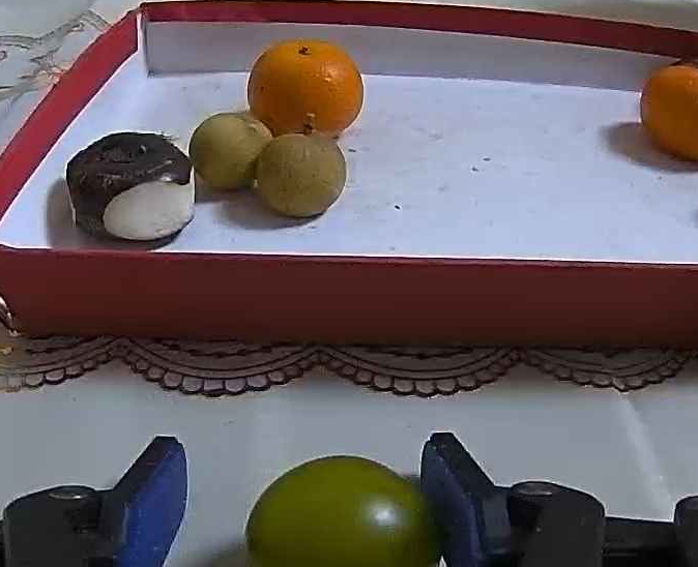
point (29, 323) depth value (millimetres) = 192
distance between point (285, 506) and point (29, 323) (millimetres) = 104
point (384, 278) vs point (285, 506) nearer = point (285, 506)
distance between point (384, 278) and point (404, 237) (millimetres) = 64
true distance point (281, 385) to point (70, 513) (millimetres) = 98
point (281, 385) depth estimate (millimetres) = 190
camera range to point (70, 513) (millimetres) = 95
